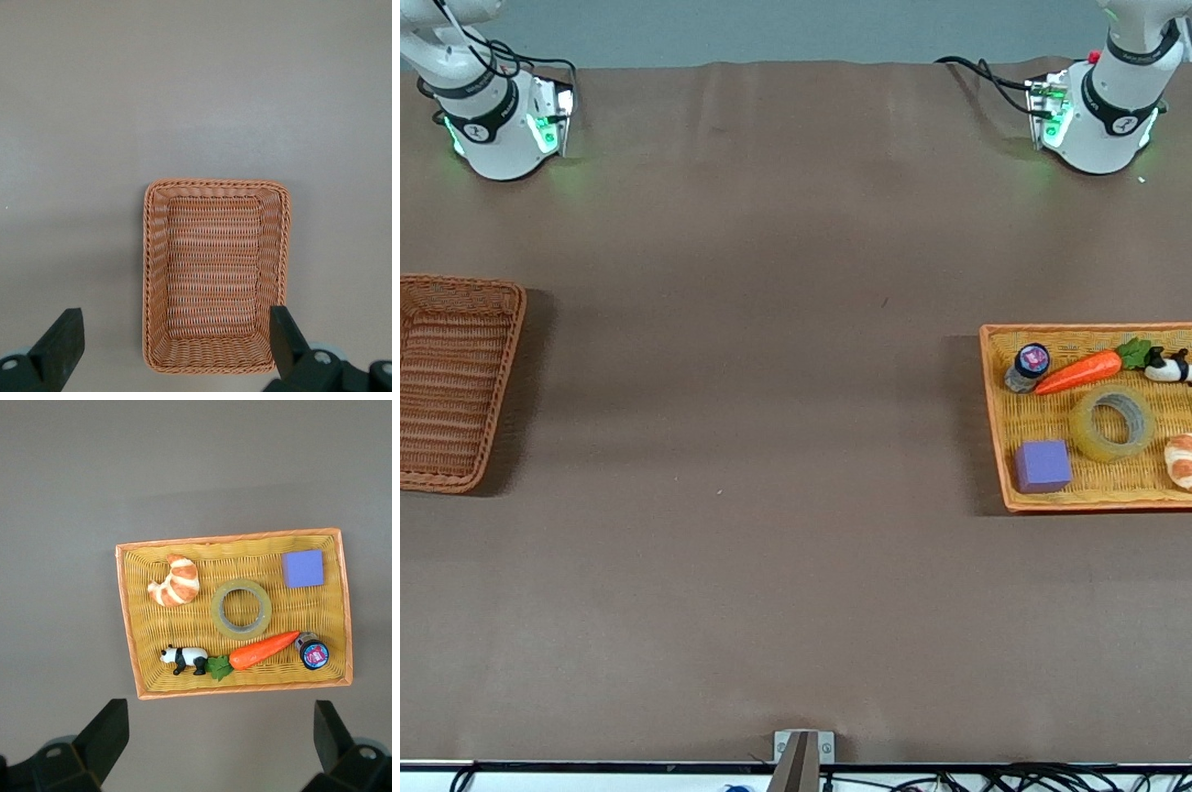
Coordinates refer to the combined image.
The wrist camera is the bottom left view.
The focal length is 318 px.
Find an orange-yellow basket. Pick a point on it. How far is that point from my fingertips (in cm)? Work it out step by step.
Where the fingertips would meet: at (221, 719), depth: about 16.4 cm
Orange-yellow basket: at (324, 616), depth: about 60.4 cm
Ahead = object depth - fingertip depth = 60.4 - 16.4 = 44.0 cm
Right of the fingertips: about 17.0 cm
Down from the fingertips: about -3.1 cm
Distance = sqrt(ahead^2 + right^2 + down^2) = sqrt(44.0^2 + 17.0^2 + (-3.1)^2) = 47.3 cm
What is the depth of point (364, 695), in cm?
63.8
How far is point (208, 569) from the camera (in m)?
0.612
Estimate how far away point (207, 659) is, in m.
0.610
